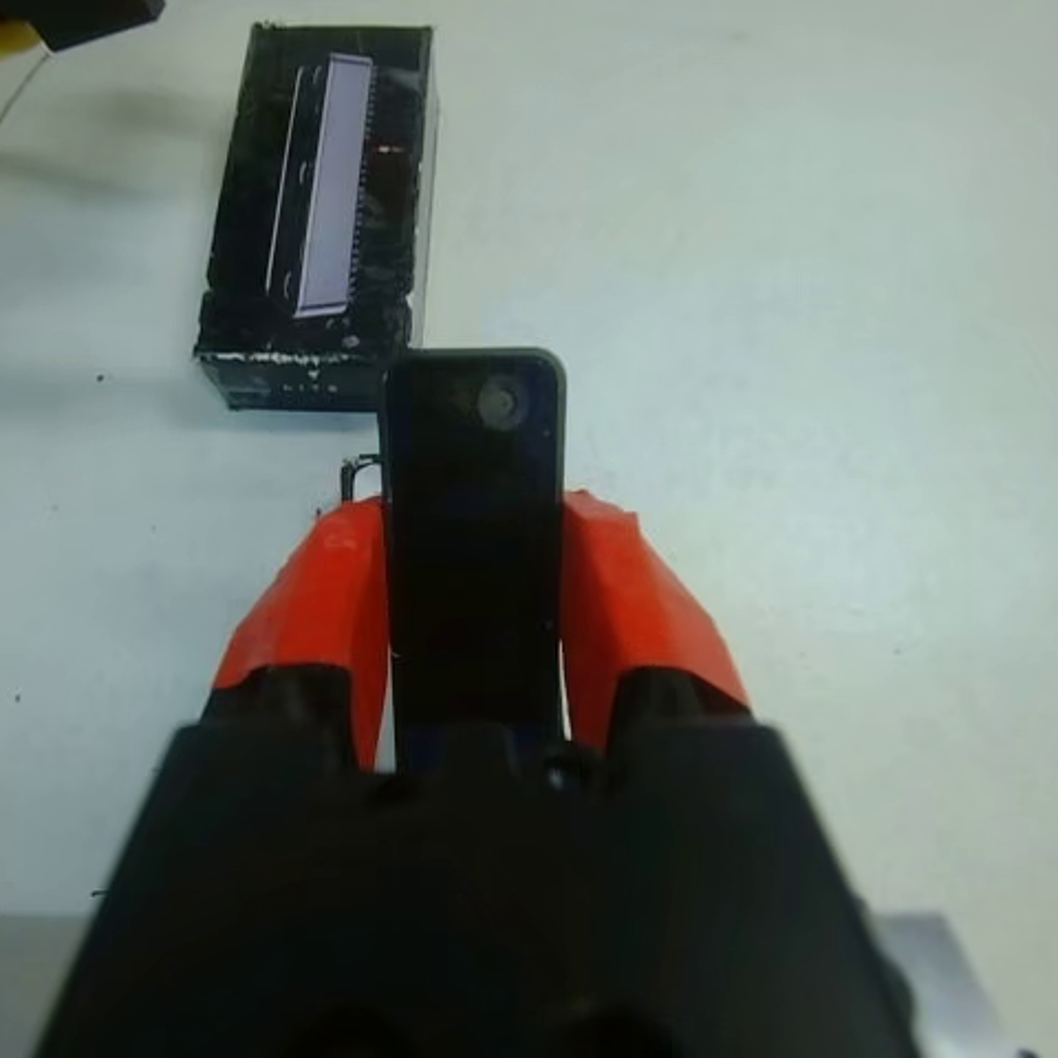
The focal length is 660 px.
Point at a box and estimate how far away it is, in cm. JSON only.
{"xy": [318, 270], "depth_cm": 17.1}
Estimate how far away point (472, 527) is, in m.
0.111
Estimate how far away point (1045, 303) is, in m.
0.197
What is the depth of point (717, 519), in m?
0.178
